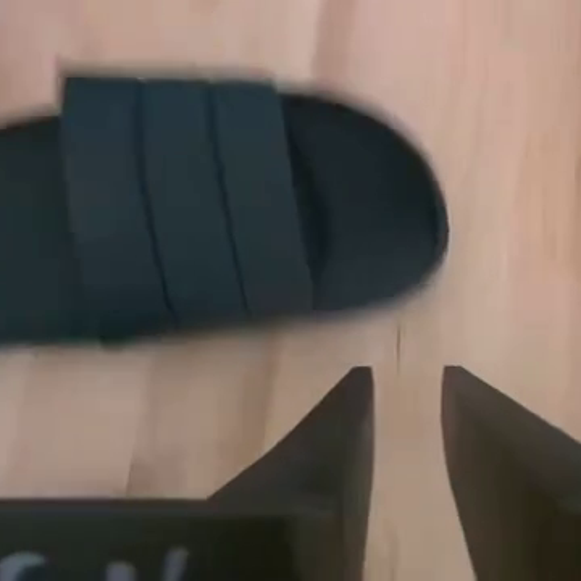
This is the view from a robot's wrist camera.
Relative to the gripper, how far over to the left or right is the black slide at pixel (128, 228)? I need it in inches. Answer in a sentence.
To line the gripper up with the black slide at pixel (128, 228), it needs to move 3.4 inches left.
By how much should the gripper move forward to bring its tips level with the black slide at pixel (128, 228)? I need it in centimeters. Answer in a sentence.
Along where the gripper points, the separation between its tips and the black slide at pixel (128, 228) is 7.1 centimeters.
